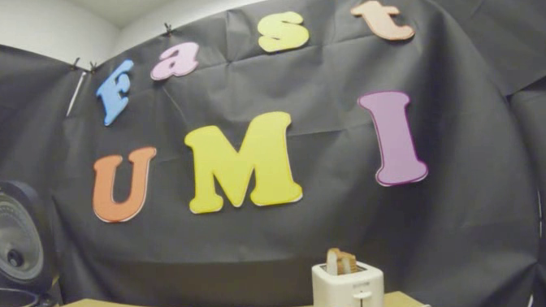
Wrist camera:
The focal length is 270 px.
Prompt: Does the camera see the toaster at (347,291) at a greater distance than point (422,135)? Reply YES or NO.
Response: NO.

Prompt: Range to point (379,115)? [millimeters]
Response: 742 mm.

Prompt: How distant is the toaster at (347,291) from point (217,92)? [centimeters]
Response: 83.5 cm.

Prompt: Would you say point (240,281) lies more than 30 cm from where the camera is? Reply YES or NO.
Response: YES.

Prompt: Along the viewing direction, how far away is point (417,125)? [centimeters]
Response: 70.8 cm.

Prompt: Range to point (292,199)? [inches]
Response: 28.6 in.

